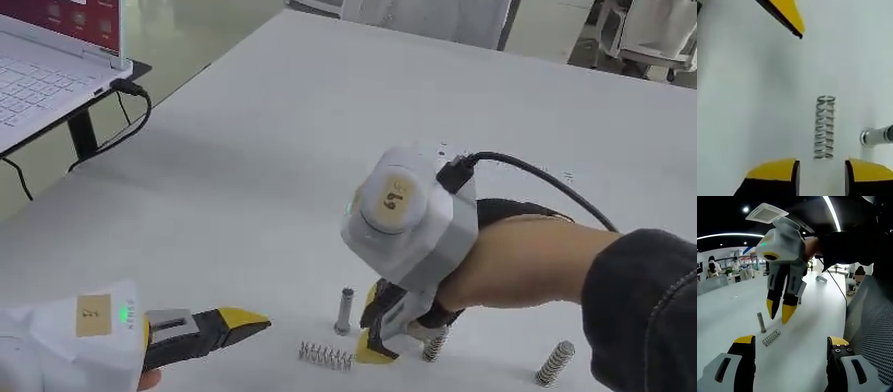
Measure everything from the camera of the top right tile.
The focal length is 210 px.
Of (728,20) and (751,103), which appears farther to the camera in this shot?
(728,20)

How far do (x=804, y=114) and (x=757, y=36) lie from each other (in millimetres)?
90

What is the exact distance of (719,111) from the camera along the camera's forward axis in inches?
7.21

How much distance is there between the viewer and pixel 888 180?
0.081 m

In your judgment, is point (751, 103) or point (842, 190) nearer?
point (842, 190)

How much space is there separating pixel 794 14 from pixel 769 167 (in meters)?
0.088

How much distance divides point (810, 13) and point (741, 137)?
13.9 centimetres

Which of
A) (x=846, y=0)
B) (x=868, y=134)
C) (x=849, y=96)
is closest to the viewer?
(x=868, y=134)

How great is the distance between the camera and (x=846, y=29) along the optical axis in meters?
0.194

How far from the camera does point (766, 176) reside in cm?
9.3

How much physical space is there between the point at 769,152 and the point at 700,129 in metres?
0.070

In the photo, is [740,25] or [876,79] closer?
[876,79]

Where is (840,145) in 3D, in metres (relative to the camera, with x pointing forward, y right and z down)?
(0.169, 0.037, 0.041)

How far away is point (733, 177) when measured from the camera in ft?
0.552

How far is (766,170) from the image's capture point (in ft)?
0.326

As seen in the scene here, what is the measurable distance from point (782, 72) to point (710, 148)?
0.098 meters

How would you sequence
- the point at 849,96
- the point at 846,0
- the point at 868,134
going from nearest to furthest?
1. the point at 868,134
2. the point at 849,96
3. the point at 846,0

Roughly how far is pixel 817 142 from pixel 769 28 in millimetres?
120

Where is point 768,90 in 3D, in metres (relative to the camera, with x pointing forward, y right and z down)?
(0.185, -0.024, -0.006)

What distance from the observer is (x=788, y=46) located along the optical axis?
19.4 centimetres

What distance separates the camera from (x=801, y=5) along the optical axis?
0.205 metres

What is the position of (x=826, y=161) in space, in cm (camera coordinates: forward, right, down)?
(16.7, 2.5, 5.3)

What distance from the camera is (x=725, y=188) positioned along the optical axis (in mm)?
166
